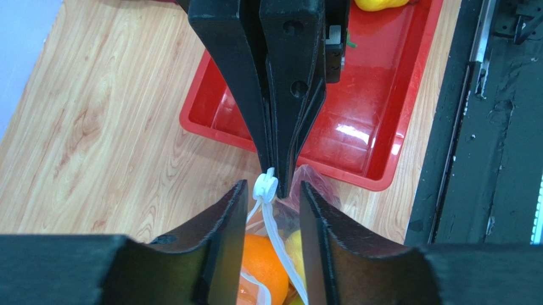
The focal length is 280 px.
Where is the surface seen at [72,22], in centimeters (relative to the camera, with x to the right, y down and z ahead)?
(-38.6, -25.2, 51.7)

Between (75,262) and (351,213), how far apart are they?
0.408 metres

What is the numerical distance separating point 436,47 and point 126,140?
53.4cm

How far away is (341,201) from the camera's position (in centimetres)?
41.3

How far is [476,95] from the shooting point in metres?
0.416

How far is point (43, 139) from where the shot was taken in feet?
1.589

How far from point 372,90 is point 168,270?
1.440 feet

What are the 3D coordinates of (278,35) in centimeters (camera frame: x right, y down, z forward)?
(0.1, -4.7, 10.9)

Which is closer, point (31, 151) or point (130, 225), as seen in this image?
point (130, 225)

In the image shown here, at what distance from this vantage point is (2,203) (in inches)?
18.59

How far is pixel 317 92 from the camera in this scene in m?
0.174

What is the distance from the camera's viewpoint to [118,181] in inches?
17.94

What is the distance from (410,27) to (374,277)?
0.490 m

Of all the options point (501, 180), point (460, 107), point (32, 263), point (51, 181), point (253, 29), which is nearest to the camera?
point (32, 263)

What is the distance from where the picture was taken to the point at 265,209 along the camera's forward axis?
161 mm

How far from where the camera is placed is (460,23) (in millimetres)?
447

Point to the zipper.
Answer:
(283, 250)

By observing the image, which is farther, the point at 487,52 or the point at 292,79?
the point at 487,52
